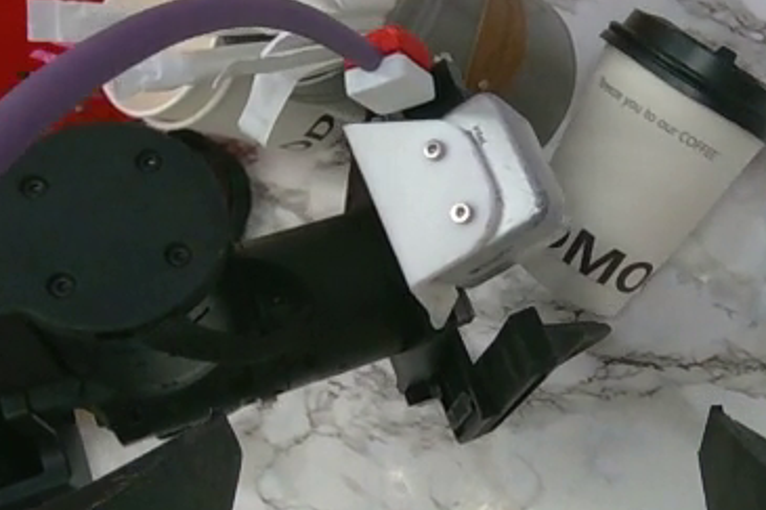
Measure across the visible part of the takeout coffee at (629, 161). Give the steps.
Real span ≈ 7.0 cm
Edges: (577, 116), (699, 222)
Span in pixels = √((699 − 577)² + (222 − 116)²) = 162 px
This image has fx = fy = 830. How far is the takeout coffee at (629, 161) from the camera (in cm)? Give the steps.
Distance from the camera = focal length × real span / span in pixels = 830 × 7.0 / 162 = 35.9 cm
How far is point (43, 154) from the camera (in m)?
0.202
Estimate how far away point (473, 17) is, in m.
0.340
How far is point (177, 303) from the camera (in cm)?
20.1
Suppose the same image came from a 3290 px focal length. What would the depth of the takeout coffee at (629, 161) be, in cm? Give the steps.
Distance from the camera = focal length × real span / span in pixels = 3290 × 7.0 / 162 = 142.2 cm
